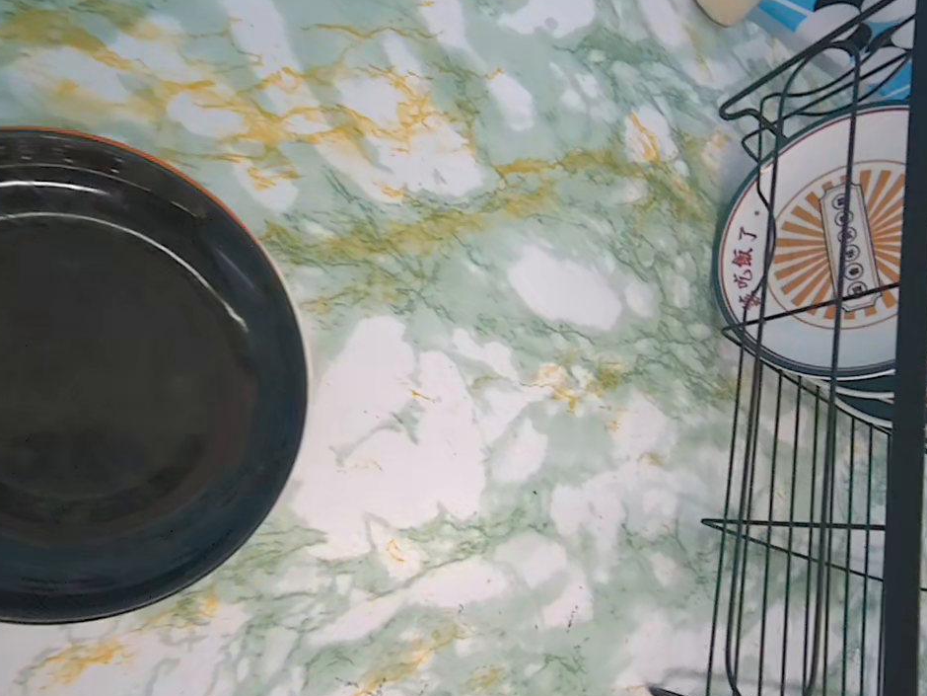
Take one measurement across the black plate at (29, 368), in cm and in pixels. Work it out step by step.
Real size ~ 14.9 cm
Edge pixels: (27, 129), (27, 621)
Size in the image = 621 - 129 = 492 px
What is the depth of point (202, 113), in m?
0.284
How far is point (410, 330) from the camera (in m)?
0.334
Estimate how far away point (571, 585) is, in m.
0.380
